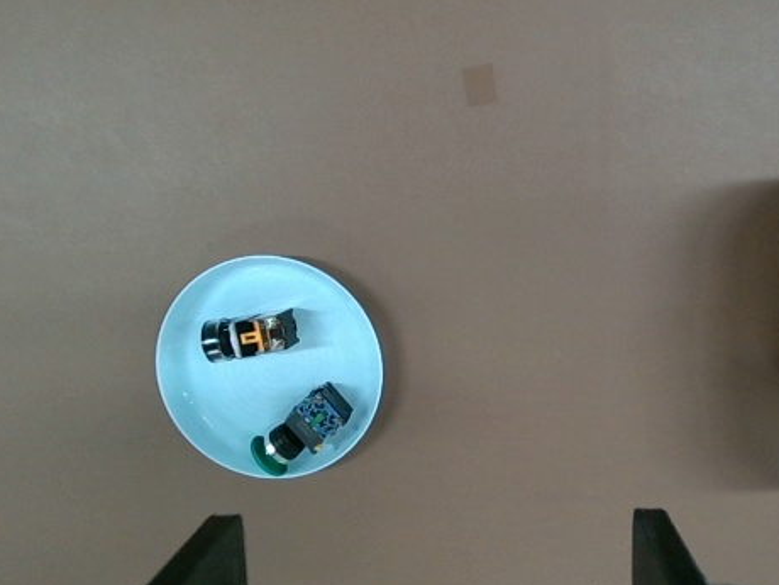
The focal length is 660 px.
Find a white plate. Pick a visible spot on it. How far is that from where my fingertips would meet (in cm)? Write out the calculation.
Where the fingertips would meet: pixel (443, 523), depth ≈ 16.4 cm
White plate: pixel (220, 404), depth ≈ 54.8 cm
Ahead = object depth − fingertip depth = 54.8 − 16.4 = 38.4 cm
Right of the fingertips ≈ -21.1 cm
Down from the fingertips ≈ 4.6 cm
Distance = √(ahead² + right² + down²) = √(38.4² + (-21.1)² + 4.6²) = 44.1 cm
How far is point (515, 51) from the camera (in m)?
0.501
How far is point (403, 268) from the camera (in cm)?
52.9
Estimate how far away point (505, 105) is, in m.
0.507
